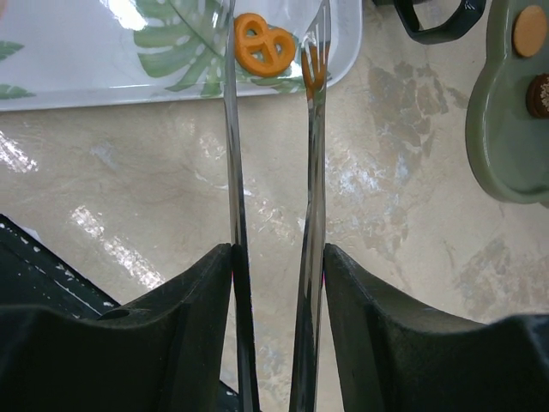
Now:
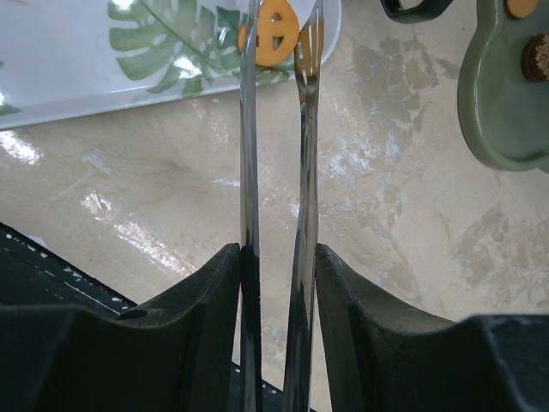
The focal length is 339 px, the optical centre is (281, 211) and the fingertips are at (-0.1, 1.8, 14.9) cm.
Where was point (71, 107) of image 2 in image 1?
[86, 97]
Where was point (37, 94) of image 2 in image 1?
[53, 81]
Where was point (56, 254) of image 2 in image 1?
[49, 249]
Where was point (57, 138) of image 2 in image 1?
[67, 128]
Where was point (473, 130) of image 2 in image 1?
[480, 160]
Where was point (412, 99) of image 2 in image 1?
[422, 124]
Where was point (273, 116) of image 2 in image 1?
[288, 127]
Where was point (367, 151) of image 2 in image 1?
[377, 171]
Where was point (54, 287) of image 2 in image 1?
[43, 285]
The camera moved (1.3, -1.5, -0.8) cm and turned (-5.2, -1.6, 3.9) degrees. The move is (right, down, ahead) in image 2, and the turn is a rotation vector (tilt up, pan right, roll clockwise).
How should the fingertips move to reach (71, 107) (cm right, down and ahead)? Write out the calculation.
Same point in image 1: (86, 97)
Lens distortion: small
With the camera's turn undone = (86, 97) rotated by (5.2, 1.6, -3.9) degrees = (84, 77)
Disparity in y = 77 − 107 = -30 px
Pixels from centre = 77 − 211 = -134 px
Depth = (focal length × move down − pixels from centre × move ahead) / disparity = (339 × (-1.5) − (-134) × (-0.8)) / (-30) = (-508.5 − 107.2) / (-30) = -615.7 / (-30) = 20.5 cm
Right of the camera ≈ -12.9 cm
Down from the camera ≈ -6.4 cm
Offset = (right, down, depth) − fingertips = (-12.9, -6.4, 20.5) − (-0.1, 1.8, 14.9) = (-12.8, -8.2, 5.6) cm
Between the fingers? no
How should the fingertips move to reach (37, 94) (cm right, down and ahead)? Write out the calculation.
Same point in image 1: (53, 81)
Lens distortion: small
With the camera's turn undone = (53, 81) rotated by (5.2, 1.6, -3.9) degrees = (49, 63)
Disparity in y = 63 − 94 = -31 px
Pixels from centre = 63 − 211 = -148 px
Depth = (focal length × move down − pixels from centre × move ahead) / disparity = (339 × (-1.5) − (-148) × (-0.8)) / (-31) = (-508.5 − 118.4) / (-31) = -626.9 / (-31) = 20.2 cm
Right of the camera ≈ -14.8 cm
Down from the camera ≈ -7.0 cm
Offset = (right, down, depth) − fingertips = (-14.8, -7.0, 20.2) − (-0.1, 1.8, 14.9) = (-14.7, -8.8, 5.3) cm
Between the fingers? no
